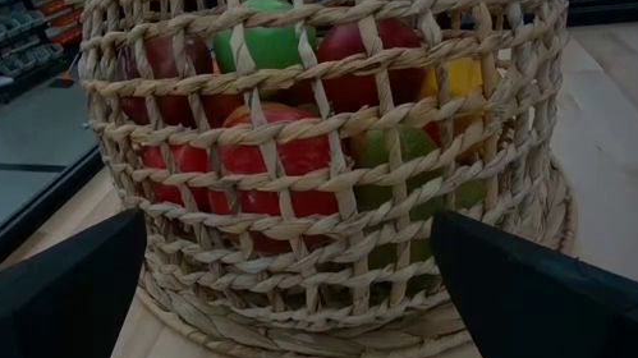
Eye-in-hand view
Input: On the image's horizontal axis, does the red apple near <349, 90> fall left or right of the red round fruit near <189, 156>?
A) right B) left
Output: A
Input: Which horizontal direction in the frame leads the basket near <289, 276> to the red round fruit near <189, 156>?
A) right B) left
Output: B
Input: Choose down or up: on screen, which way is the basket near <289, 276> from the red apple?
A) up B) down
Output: B
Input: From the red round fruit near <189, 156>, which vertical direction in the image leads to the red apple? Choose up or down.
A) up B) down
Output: A
